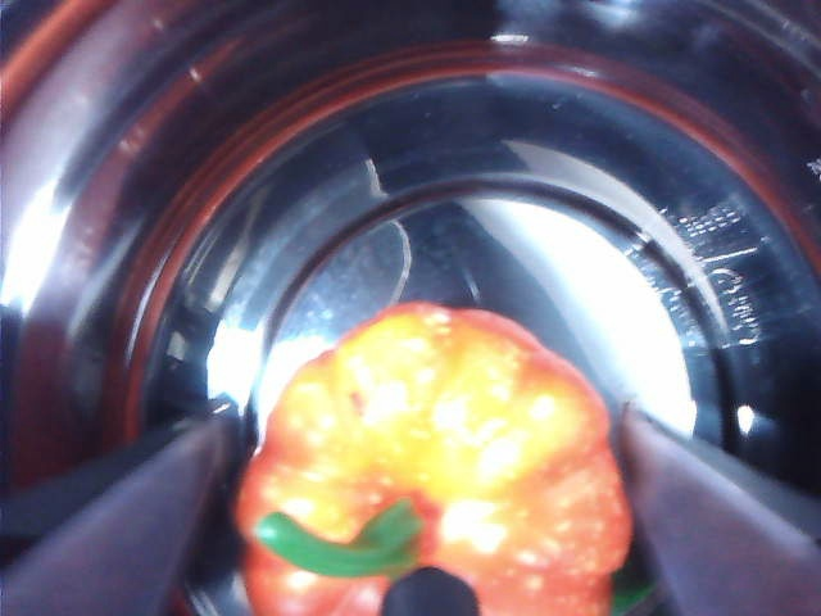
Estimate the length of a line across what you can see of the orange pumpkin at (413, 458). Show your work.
Physical size: about 6.3 cm
Edge pixels: (253, 458), (615, 458)
Apparent size = 615 - 253 = 362 px
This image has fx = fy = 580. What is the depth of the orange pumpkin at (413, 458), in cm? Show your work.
Distance = focal length * physical size / apparent size = 580 * 6.3 / 362 = 10.1 cm
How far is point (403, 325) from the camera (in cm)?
10.2
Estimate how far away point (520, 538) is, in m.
0.09
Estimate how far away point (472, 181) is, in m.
0.16
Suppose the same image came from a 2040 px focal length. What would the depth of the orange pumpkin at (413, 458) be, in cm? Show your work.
Distance = focal length * physical size / apparent size = 2040 * 6.3 / 362 = 35.5 cm
